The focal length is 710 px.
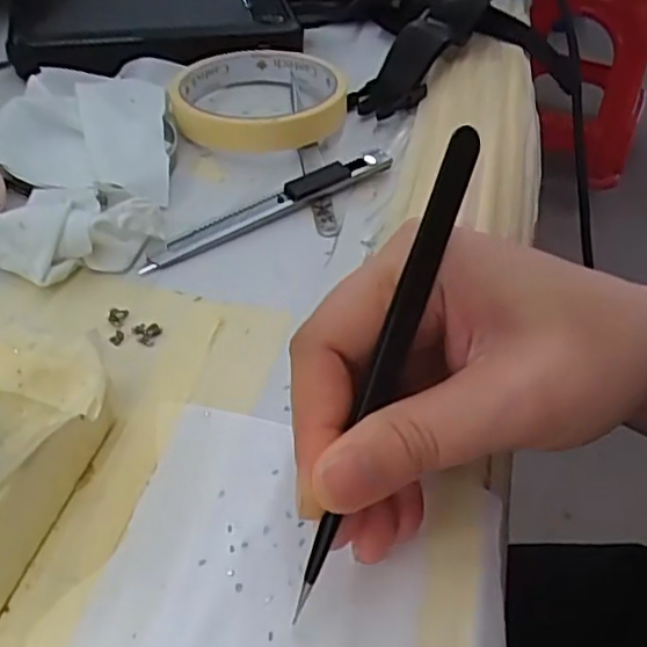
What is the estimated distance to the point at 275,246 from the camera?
29.9 centimetres

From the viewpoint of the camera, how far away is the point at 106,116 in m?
0.350

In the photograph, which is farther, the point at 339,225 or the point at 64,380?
the point at 339,225

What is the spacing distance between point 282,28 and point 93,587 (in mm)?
320

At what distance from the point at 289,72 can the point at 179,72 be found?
0.197ft

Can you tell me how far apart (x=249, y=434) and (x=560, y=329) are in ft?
0.344

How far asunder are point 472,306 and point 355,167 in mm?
172

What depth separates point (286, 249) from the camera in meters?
0.300

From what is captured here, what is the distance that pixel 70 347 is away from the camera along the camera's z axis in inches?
8.31

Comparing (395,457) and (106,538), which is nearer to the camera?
(395,457)

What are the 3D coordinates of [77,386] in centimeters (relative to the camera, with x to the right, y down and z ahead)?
(-6.9, 1.8, 19.9)

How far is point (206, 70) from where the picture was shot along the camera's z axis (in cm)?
38.5

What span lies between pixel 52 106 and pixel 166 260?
0.396 ft

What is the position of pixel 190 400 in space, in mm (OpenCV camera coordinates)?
(-45, 26, 240)

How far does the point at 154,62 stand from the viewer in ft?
1.270

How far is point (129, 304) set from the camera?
0.269 m

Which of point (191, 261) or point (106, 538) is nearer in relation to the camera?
point (106, 538)

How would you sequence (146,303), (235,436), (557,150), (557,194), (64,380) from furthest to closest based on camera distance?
(557,194) > (557,150) > (146,303) > (235,436) > (64,380)

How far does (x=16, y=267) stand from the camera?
0.270 m

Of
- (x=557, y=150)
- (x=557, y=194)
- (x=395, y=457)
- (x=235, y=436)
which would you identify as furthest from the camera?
(x=557, y=194)

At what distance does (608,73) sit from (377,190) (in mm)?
1710

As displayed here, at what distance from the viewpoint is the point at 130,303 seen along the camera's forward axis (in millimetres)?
270

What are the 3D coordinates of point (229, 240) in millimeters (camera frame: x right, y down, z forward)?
(-39, -35, 298)
